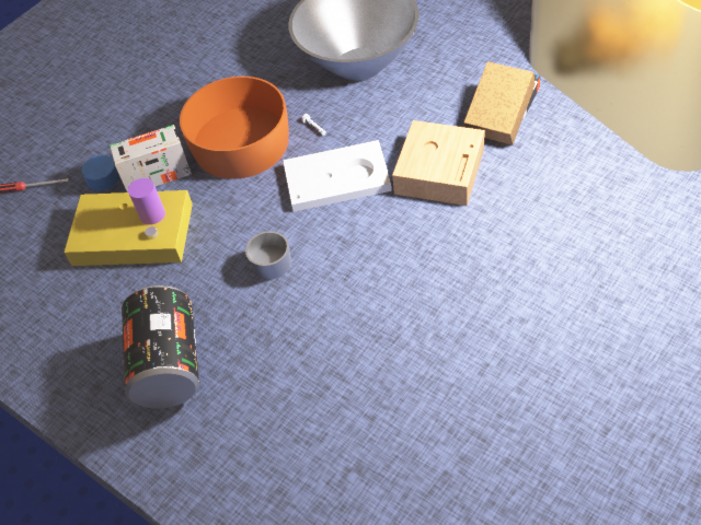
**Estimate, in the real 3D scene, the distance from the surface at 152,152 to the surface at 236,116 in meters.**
0.143 metres.

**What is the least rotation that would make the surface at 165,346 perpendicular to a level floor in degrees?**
67 degrees.

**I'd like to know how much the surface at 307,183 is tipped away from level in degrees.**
0 degrees.

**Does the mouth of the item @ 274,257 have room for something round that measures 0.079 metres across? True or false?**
False.

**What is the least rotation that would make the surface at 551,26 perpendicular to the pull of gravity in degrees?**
90 degrees.

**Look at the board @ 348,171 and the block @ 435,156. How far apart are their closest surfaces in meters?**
0.004 metres.

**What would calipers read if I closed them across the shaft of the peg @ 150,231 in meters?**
0.014 metres.

